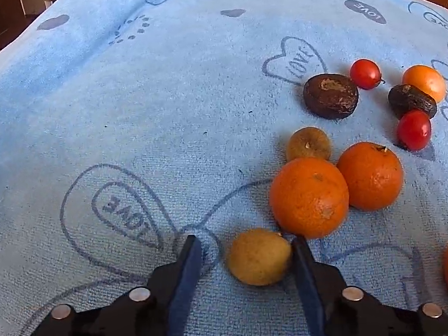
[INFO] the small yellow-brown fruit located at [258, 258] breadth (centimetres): 2.6
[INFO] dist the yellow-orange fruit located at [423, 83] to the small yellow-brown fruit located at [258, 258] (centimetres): 20.4
